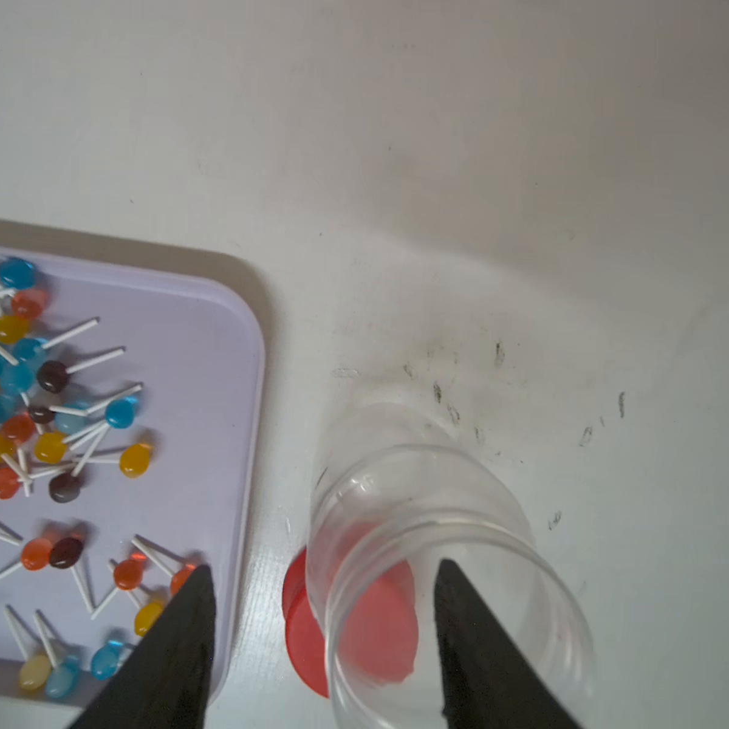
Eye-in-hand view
Measured at the fingertips, my distance to the lilac tray at (184, 327) is 150 mm.
